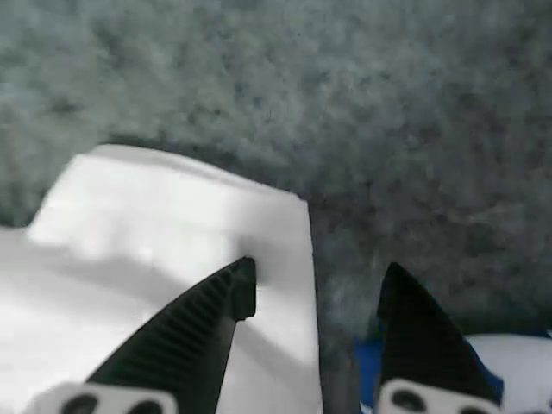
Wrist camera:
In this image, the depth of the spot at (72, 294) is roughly 0.123 meters.
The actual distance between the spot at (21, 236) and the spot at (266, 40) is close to 0.095 meters.
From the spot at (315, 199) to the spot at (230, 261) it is 0.034 meters.
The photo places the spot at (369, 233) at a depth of 0.127 meters.
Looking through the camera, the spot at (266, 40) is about 0.108 meters away.
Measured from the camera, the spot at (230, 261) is 0.127 meters away.
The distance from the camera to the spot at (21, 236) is 0.120 meters.
